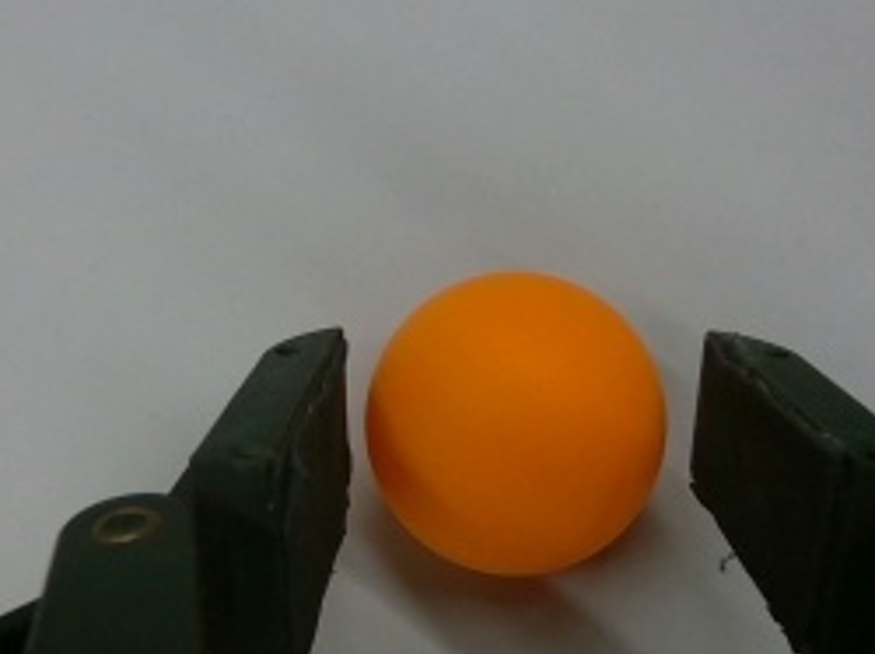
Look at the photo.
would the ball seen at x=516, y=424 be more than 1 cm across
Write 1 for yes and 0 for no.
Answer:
1
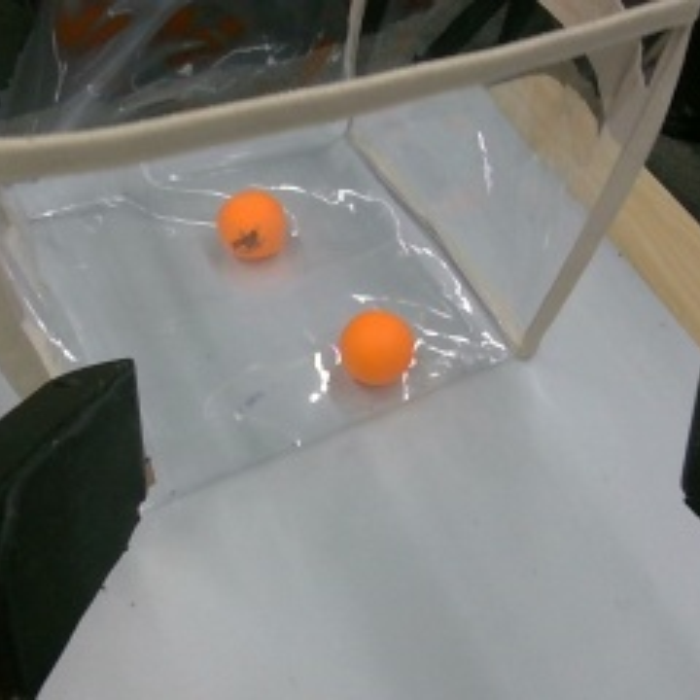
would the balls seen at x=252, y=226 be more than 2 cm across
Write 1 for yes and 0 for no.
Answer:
1
